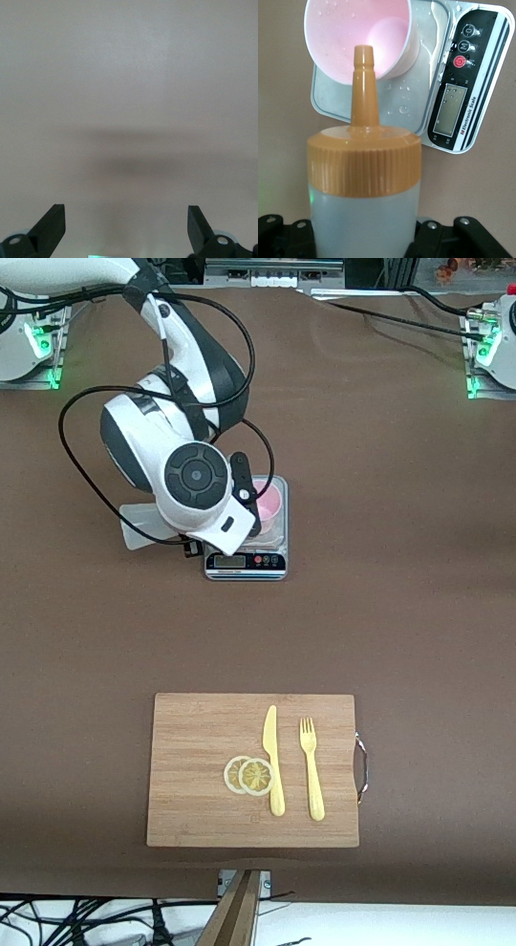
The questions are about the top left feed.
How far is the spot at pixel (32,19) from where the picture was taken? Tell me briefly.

519 mm, roughly.

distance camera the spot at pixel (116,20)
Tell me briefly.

Somewhere near 506 mm.

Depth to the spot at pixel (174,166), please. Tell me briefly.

Looks like 571 mm.

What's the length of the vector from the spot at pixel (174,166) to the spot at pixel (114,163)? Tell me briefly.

The distance is about 166 mm.

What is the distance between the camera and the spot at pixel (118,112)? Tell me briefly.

Approximately 552 mm.

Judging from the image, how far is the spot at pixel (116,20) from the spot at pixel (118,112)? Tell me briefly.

roughly 222 mm

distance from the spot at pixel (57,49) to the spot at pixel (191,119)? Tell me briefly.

It's about 385 mm.

